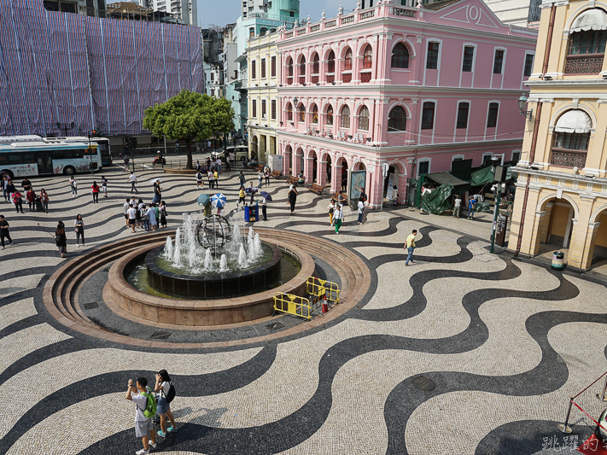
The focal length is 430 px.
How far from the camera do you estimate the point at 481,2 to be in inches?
1182

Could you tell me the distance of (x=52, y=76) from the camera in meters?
49.2

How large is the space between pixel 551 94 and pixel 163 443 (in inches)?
778

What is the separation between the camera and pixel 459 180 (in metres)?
30.3

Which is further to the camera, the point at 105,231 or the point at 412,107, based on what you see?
the point at 412,107

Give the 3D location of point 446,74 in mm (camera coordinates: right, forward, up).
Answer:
(9810, 29783, 10521)

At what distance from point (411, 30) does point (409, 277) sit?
57.1 feet

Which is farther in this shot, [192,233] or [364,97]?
[364,97]

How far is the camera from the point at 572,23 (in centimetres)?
1792

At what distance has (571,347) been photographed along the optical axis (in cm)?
1295

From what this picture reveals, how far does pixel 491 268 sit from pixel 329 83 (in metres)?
19.7

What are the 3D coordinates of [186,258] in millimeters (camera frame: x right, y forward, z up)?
(-5110, 18757, -1343)

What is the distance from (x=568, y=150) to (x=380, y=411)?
15014 millimetres

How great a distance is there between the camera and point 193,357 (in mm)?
11974

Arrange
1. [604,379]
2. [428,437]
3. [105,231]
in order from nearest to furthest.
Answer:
[428,437] < [604,379] < [105,231]

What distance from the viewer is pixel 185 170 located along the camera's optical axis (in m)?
42.4

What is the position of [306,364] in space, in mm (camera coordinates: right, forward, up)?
(90, 11658, -3696)

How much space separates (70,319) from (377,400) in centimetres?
1022

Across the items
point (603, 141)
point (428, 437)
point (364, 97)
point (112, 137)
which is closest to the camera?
point (428, 437)

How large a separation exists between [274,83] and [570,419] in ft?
128

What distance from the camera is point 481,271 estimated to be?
18.8 meters

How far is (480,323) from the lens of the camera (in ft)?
46.6

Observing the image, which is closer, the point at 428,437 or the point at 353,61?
the point at 428,437
